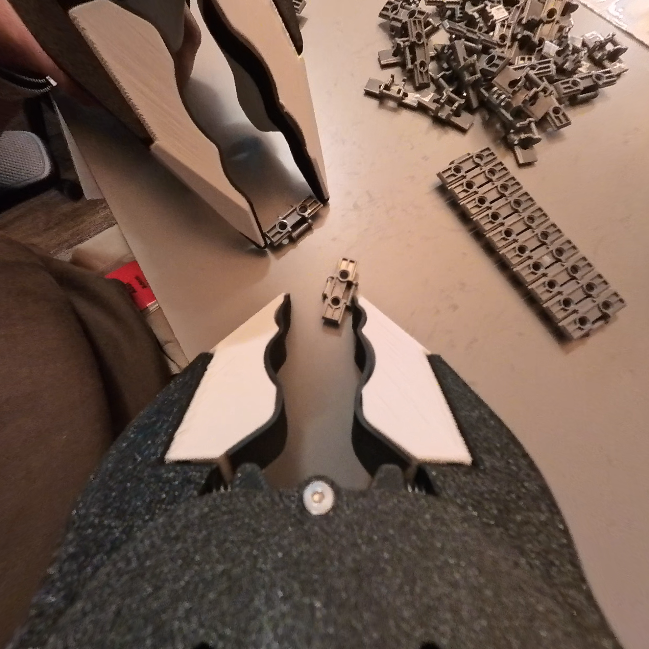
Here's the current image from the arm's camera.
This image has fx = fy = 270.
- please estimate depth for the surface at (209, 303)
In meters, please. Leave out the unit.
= 0.158
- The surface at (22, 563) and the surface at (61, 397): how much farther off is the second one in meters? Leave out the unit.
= 0.031
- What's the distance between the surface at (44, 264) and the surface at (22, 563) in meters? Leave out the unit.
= 0.158
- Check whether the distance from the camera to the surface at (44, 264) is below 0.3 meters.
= Yes.
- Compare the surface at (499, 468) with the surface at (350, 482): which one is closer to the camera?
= surface at (499, 468)
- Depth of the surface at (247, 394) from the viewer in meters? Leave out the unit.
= 0.078
